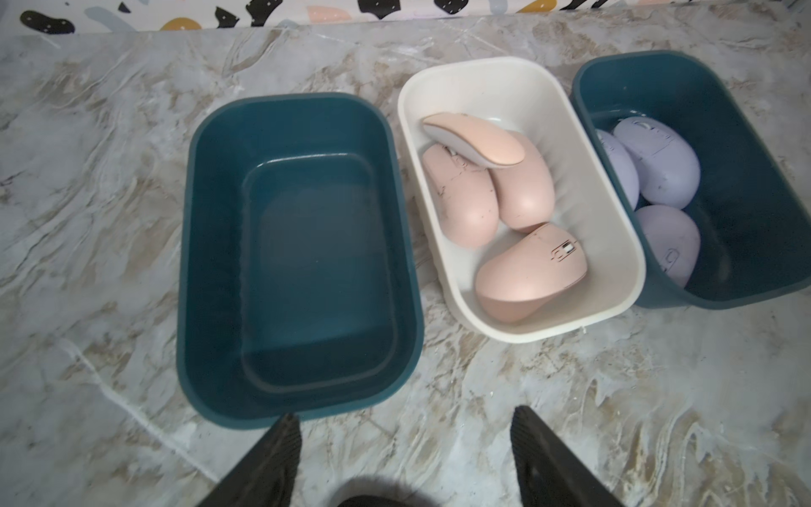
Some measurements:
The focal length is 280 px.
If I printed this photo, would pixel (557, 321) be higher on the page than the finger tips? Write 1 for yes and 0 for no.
1.
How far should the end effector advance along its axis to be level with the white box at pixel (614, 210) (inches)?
6.5 inches.
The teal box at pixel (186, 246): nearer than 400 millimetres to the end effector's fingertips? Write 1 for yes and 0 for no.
1
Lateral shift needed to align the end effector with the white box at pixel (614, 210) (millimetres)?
Right: 177 millimetres.
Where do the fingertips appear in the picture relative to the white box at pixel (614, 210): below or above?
Below.
